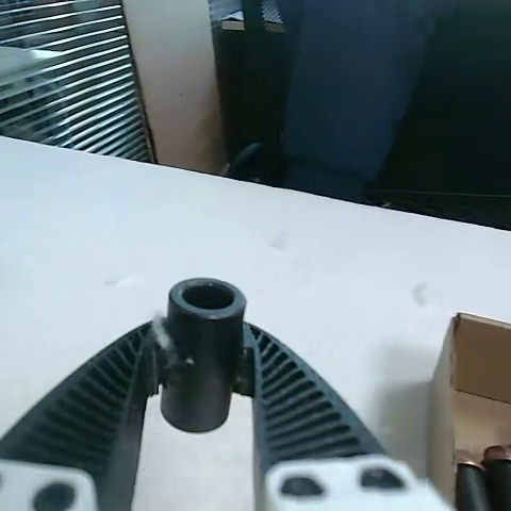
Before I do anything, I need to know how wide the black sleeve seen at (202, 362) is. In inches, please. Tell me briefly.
Edge to edge, the black sleeve seen at (202, 362) spans 0.8 inches.
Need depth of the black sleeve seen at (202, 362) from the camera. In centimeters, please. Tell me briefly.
In this image, the depth of the black sleeve seen at (202, 362) is roughly 11.9 centimeters.
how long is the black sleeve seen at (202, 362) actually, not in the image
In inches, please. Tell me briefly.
Tip to tip, the black sleeve seen at (202, 362) measures about 1.6 inches.
